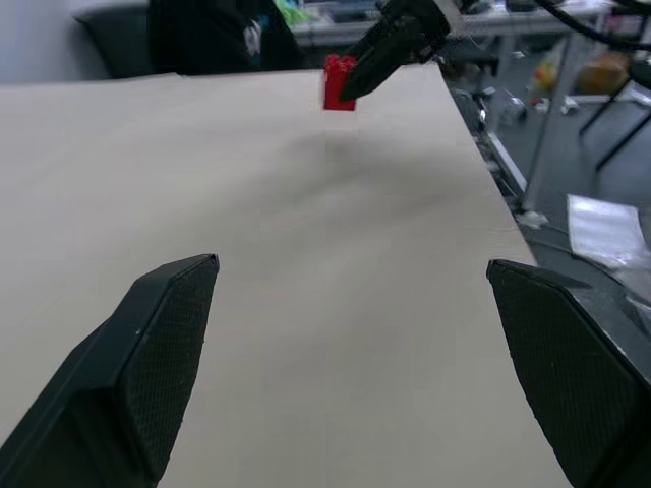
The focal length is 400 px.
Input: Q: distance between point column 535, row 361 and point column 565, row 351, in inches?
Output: About 0.4 inches.
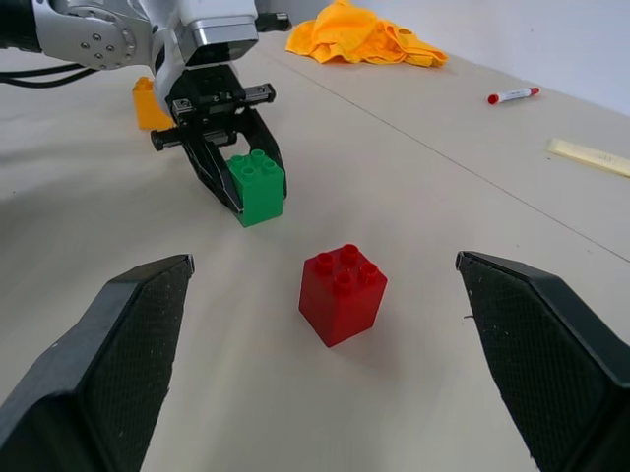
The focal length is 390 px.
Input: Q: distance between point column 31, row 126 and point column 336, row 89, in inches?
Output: About 14.0 inches.
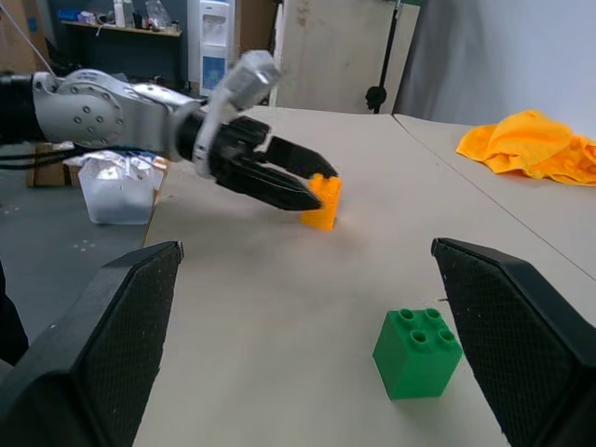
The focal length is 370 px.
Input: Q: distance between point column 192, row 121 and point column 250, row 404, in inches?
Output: About 9.0 inches.
